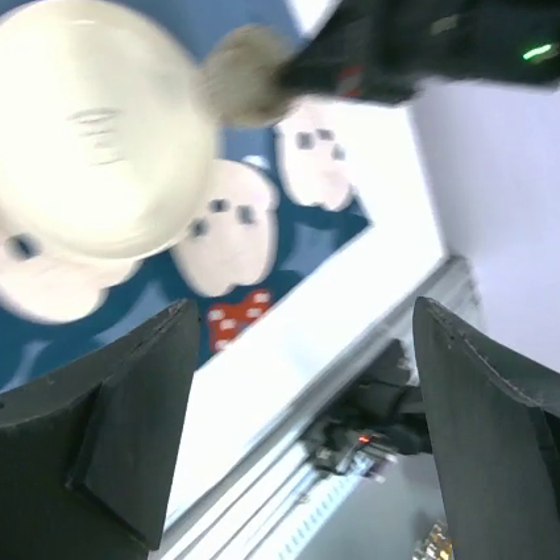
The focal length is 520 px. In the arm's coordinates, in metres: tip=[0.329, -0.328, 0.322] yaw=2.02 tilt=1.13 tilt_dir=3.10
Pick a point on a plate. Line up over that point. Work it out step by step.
Plate: pixel (87, 132)
Where the gripper would land: (15, 289)
Gap right in the picture ≈ 0.046 m
Gap up in the picture ≈ 0.121 m
Picture right, in the arm's axes = (cos(yaw), sin(yaw)) = (cos(2.02), sin(2.02)) = (-0.434, 0.901)
Picture up, in the arm's axes = (-sin(yaw), cos(yaw)) = (-0.901, -0.434)
Move = gap right · picture right + gap up · picture up = 0.046 · (-0.434, 0.901) + 0.121 · (-0.901, -0.434) = (-0.129, -0.011) m
New position = tip + move = (0.329, -0.328) + (-0.129, -0.011) = (0.200, -0.339) m
Distance to move = √((-0.129)² + (-0.011)²) = 0.129 m
Lined up already (within 0.02 m)? 0.129 ≥ 0.02, so no
